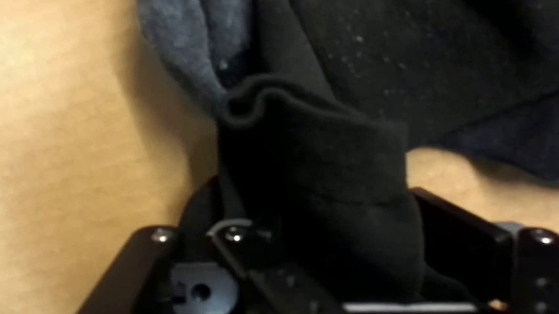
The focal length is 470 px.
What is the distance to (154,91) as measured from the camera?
0.167 m

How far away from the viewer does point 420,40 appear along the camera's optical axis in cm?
15.4

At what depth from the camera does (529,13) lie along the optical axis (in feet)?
0.482

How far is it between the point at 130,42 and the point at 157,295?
9.9 centimetres

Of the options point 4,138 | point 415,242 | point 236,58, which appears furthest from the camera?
point 4,138

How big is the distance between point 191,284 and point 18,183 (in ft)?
0.369

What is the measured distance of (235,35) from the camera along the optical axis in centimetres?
15.0

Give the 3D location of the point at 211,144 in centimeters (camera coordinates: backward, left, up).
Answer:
(-16.9, 2.5, 0.5)

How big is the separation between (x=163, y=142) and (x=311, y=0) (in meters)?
0.072

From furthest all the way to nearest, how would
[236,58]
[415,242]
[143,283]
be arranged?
[236,58]
[415,242]
[143,283]

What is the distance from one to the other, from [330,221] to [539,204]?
84 mm

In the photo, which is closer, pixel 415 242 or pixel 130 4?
pixel 415 242

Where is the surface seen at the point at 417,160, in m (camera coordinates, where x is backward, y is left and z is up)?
(-0.162, -0.047, -0.001)

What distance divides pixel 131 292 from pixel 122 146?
0.277ft

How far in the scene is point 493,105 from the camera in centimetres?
15.5

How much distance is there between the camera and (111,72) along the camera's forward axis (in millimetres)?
167

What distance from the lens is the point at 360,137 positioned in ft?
0.377

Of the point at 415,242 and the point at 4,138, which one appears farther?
the point at 4,138

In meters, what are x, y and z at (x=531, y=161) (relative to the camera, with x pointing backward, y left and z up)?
(-0.155, -0.082, -0.001)

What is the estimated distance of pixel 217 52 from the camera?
0.493 feet

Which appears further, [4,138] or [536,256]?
[4,138]

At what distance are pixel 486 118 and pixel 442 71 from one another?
0.072 feet

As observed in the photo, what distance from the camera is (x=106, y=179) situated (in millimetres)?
173
